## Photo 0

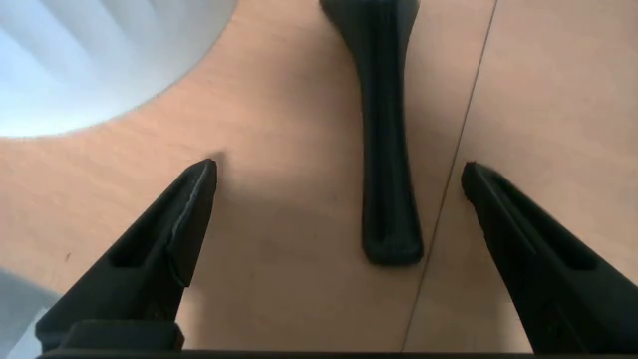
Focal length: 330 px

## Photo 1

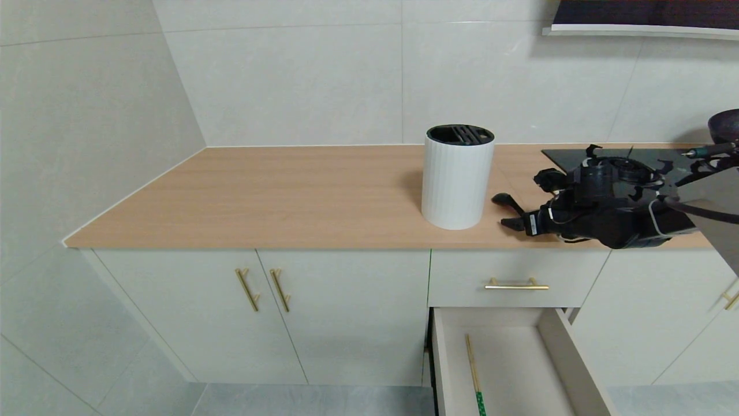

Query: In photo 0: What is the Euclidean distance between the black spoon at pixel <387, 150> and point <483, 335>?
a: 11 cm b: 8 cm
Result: b
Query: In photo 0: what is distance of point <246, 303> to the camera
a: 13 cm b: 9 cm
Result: a
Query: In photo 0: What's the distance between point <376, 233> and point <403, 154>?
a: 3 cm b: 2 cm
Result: a
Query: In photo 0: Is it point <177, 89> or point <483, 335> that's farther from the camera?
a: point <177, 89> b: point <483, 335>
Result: a
